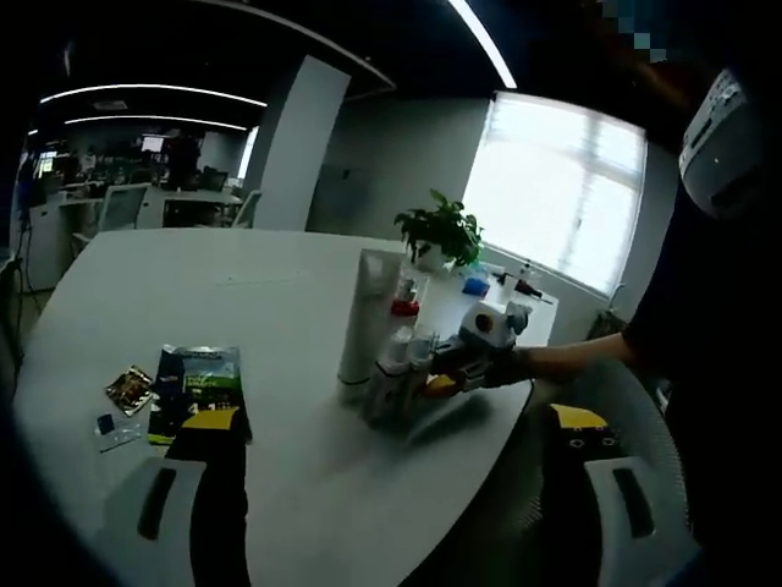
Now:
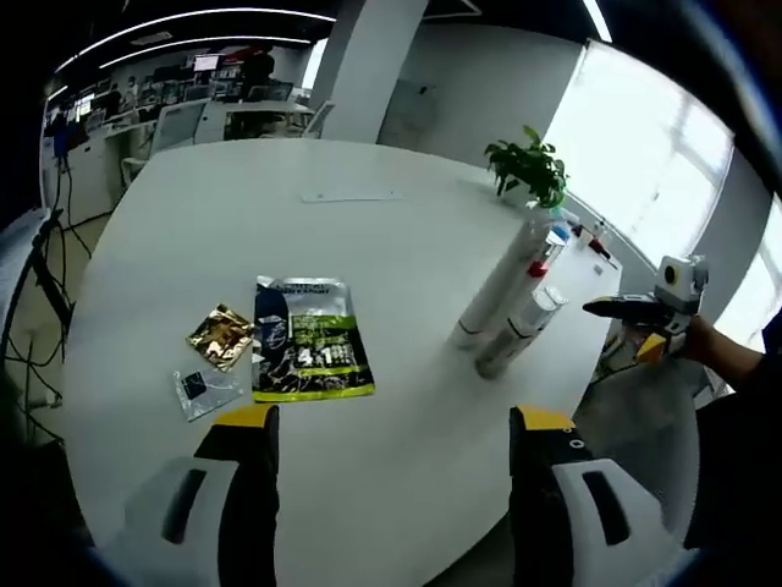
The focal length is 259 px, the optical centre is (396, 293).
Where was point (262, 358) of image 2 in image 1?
[159, 409]
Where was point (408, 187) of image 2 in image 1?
[317, 266]
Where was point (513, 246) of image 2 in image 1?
[357, 288]
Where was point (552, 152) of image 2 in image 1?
[462, 209]
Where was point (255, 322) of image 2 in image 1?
[157, 380]
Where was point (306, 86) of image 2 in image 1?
[240, 175]
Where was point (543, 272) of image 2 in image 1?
[413, 310]
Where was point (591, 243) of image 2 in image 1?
[518, 287]
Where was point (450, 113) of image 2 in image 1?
[373, 193]
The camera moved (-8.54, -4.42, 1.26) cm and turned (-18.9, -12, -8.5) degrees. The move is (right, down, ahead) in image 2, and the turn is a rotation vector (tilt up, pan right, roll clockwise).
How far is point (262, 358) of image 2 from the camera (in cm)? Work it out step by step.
Same point in image 1: (159, 409)
Lens distortion: too large to triangulate
Depth ~ 22.1 cm
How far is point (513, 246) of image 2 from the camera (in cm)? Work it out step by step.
Same point in image 1: (357, 288)
Lens distortion: too large to triangulate
Depth ~ 21.7 cm
